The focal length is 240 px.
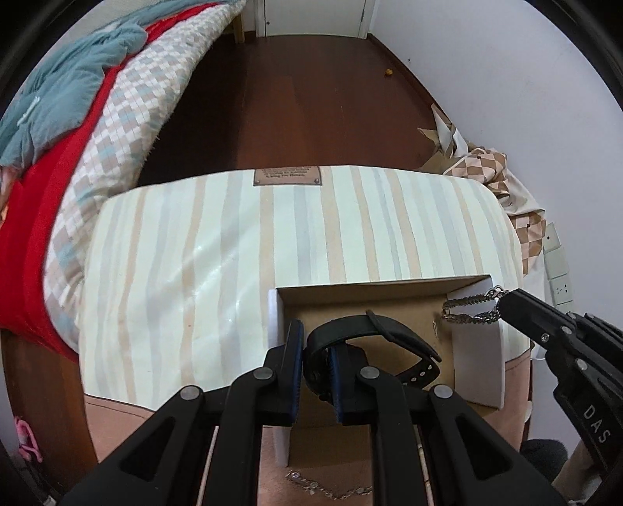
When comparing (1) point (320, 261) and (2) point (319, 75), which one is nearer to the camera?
(1) point (320, 261)

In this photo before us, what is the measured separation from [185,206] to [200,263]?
0.237 ft

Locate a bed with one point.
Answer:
(117, 116)

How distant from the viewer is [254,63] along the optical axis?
3.440 ft

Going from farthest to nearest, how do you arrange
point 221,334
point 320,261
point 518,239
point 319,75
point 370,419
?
1. point 319,75
2. point 518,239
3. point 320,261
4. point 221,334
5. point 370,419

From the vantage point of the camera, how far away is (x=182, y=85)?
1.209 ft

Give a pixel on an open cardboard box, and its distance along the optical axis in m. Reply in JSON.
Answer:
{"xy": [473, 370], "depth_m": 0.167}

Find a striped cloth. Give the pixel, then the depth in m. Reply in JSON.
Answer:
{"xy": [218, 248], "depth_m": 0.217}

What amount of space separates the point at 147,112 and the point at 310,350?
478 mm

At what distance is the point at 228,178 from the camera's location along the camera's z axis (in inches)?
9.60

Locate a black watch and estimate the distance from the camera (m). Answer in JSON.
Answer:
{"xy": [362, 331], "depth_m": 0.105}

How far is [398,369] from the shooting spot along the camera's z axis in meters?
0.197

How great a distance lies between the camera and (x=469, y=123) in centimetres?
75.6

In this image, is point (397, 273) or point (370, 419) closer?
point (370, 419)

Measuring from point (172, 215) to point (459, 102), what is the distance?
47.86 inches

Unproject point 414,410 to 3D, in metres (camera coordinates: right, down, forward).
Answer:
(0.033, 0.048, 0.063)

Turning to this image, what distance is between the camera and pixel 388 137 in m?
0.897

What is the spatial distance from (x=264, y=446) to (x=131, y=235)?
0.861 ft

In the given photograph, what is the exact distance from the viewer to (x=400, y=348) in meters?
0.203

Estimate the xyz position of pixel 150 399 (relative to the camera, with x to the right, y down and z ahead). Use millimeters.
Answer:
(-160, 132, 165)

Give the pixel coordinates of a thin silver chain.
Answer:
(331, 492)

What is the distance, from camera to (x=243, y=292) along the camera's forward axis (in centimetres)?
20.7
